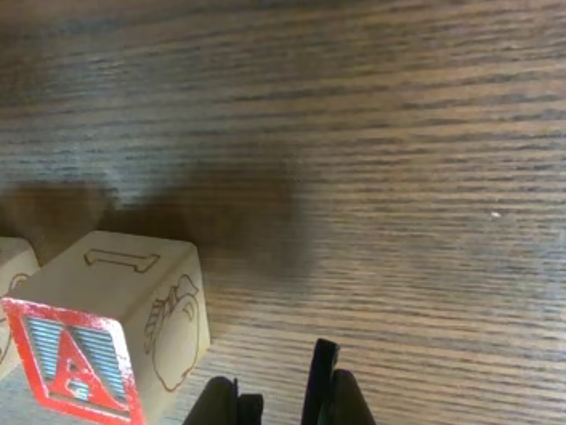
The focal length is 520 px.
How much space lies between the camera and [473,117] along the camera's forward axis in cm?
8.8

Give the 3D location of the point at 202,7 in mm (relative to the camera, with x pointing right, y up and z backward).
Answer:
(-15, 37, -94)

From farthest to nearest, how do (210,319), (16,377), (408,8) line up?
(16,377)
(210,319)
(408,8)

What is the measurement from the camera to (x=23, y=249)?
13.2 cm

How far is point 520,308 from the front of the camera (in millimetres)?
99

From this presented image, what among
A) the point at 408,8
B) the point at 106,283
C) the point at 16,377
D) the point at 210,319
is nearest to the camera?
the point at 408,8

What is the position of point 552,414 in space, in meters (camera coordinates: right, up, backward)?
(0.054, -0.040, -0.107)

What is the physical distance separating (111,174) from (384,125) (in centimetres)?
6.2

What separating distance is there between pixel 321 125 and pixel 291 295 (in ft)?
0.129

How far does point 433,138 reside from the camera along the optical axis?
91 mm

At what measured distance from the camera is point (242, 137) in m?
0.102

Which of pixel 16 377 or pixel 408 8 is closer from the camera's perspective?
pixel 408 8

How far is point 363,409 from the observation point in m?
0.076

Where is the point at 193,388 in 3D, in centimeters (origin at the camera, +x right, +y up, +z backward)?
(-2.4, -4.8, -13.9)

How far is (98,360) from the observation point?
100 mm

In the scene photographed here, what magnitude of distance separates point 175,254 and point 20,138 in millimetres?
49

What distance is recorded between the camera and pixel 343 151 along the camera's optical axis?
0.319ft

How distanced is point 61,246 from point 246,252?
0.173 ft

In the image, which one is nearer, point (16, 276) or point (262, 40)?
point (262, 40)

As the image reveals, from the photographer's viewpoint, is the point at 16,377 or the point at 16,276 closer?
the point at 16,276

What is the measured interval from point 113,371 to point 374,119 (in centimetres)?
6.9

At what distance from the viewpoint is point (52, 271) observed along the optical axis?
109mm
